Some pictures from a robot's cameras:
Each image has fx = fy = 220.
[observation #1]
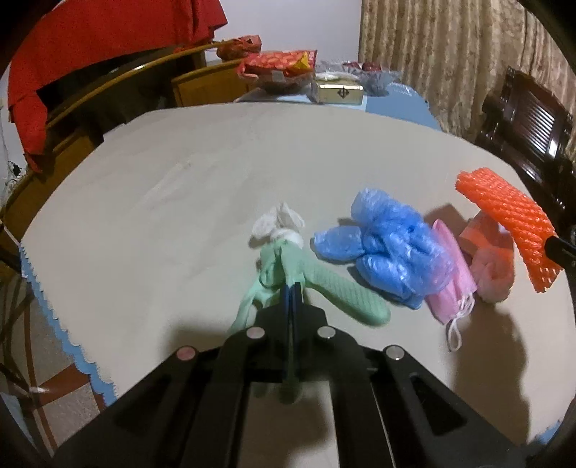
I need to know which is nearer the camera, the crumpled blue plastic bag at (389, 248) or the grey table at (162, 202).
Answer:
crumpled blue plastic bag
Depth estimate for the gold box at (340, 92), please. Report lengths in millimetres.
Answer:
449
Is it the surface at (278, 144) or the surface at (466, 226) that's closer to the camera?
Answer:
surface at (466, 226)
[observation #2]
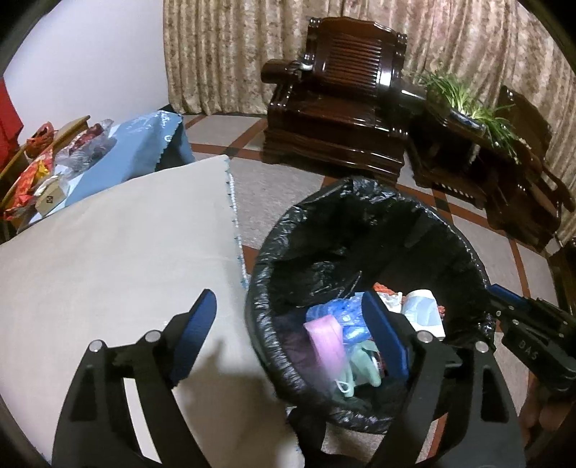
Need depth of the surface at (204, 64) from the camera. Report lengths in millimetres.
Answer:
1548
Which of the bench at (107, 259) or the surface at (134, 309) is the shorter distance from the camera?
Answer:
surface at (134, 309)
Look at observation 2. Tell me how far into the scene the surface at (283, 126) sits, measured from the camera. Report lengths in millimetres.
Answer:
1110
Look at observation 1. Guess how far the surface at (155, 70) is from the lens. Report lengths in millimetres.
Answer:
734
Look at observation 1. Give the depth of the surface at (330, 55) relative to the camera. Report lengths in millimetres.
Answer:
1632
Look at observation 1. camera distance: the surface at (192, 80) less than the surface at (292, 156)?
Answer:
no
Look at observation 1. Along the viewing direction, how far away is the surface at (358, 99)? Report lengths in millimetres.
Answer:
462
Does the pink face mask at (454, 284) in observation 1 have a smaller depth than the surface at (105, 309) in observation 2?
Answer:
yes
